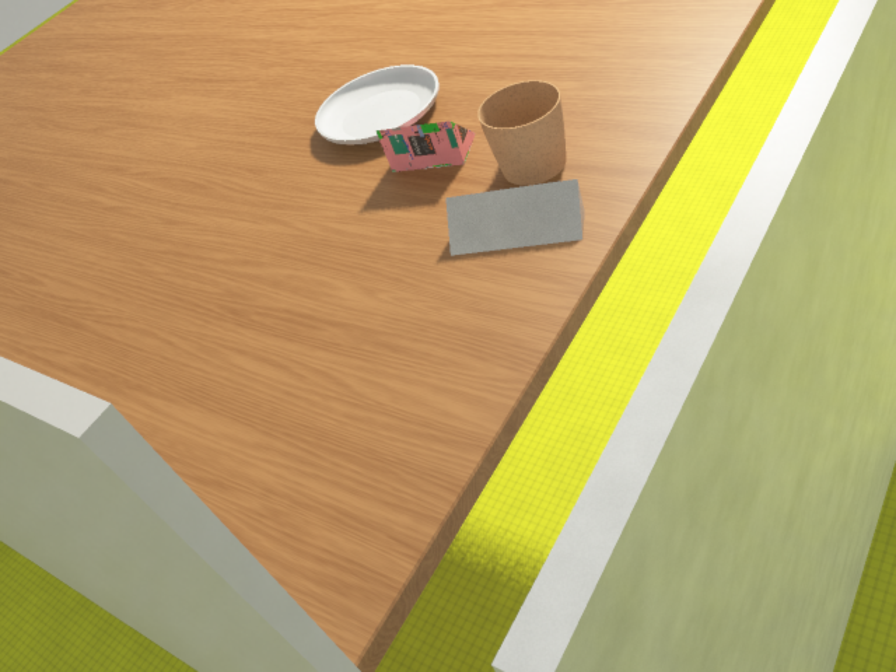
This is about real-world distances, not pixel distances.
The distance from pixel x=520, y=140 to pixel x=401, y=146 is 0.18 metres.
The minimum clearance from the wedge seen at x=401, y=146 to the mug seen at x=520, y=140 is 0.05 metres.
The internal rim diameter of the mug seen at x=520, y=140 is 0.09 metres.
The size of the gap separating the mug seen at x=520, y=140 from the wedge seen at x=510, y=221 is 0.05 metres.
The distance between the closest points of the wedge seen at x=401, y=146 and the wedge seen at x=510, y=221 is 0.12 metres.
